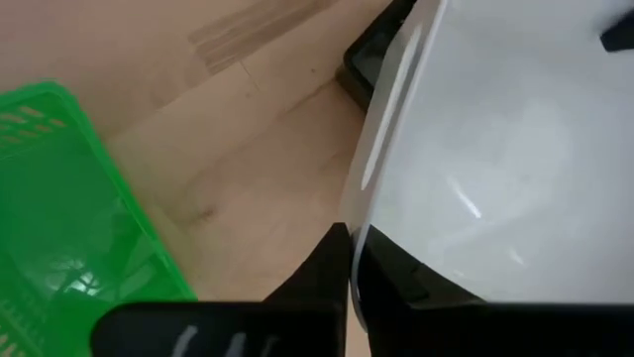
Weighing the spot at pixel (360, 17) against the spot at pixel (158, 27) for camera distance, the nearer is the spot at pixel (158, 27).
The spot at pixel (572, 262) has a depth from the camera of 18.2 cm.
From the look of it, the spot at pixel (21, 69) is 17.2 cm from the camera.
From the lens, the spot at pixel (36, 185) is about 17.8 cm away.
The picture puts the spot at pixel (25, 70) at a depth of 17.2 cm.
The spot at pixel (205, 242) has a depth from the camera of 21.9 cm.
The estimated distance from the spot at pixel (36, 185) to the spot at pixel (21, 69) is 6.3 cm.
